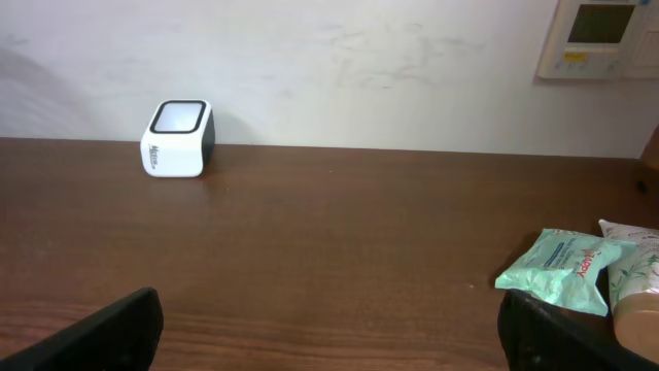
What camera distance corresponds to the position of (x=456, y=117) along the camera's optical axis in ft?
1.987

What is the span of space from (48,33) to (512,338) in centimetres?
77.1

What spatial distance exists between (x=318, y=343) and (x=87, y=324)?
0.233 meters

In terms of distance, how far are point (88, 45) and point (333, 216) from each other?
20.86 inches

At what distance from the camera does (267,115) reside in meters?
0.628

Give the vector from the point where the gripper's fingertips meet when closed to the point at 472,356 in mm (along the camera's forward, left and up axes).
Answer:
(174, -118, -104)

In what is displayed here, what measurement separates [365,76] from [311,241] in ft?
1.089

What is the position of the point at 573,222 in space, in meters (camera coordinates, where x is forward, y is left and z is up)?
(0.437, -0.325, -0.050)

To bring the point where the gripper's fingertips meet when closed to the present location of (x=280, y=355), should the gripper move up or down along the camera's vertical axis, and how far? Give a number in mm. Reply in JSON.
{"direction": "down", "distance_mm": 102}

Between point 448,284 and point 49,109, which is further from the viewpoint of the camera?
point 49,109

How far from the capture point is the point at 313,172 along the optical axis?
54.2cm

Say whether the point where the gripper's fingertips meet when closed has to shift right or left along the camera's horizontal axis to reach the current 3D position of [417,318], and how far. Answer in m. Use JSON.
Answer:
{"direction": "right", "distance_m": 0.082}

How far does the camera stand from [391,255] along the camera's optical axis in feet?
1.221

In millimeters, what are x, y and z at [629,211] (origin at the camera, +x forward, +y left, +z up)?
(460, -421, -38)

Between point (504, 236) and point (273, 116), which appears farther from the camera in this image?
point (273, 116)

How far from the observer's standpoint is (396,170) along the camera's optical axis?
0.556 meters

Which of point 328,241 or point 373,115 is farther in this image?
point 373,115

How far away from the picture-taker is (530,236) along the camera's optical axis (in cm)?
40.6

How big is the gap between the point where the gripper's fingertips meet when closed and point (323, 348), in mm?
203

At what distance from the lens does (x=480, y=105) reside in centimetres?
59.1

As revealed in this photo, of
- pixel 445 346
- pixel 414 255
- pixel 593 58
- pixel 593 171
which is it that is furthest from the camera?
pixel 593 171

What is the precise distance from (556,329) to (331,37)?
564mm

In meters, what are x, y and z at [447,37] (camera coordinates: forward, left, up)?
(0.542, -0.197, 0.239)

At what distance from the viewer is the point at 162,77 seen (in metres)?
0.601

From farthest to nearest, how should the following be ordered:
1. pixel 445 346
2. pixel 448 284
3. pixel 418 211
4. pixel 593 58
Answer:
pixel 593 58, pixel 418 211, pixel 448 284, pixel 445 346

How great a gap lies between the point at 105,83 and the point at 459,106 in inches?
25.39

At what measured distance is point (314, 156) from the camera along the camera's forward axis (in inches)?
23.56
